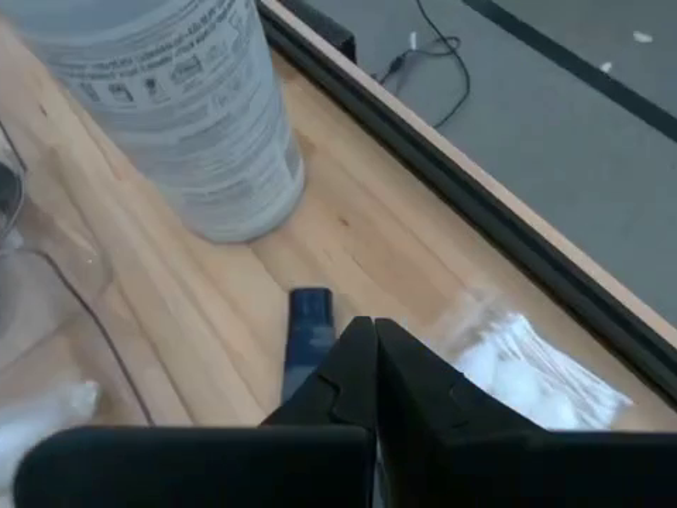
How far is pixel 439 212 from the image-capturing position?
1.083ft

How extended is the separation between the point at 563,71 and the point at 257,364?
1.48 metres

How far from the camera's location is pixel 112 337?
0.32 metres

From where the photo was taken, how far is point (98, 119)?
9.19 inches

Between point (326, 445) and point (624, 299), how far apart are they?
0.972ft

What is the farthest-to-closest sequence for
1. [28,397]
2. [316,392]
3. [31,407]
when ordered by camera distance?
1. [28,397]
2. [31,407]
3. [316,392]

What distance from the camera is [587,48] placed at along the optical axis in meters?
1.44

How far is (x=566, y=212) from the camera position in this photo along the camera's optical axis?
4.007 ft

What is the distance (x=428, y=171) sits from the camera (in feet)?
1.08

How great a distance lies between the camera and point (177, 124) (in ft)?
0.74

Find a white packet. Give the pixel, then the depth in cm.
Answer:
[529, 370], 26.8 cm

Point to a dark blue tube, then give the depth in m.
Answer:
(308, 335), 0.282 m

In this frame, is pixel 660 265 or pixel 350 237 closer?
pixel 350 237

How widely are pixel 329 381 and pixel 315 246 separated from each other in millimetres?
262

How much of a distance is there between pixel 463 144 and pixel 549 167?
246mm

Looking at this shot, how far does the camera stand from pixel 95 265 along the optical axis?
0.35 meters

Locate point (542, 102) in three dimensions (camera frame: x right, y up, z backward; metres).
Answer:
(0.612, 0.454, -1.372)

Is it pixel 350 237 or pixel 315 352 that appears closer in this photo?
pixel 315 352

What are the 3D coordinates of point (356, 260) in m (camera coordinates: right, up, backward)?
(0.012, -0.005, -0.323)
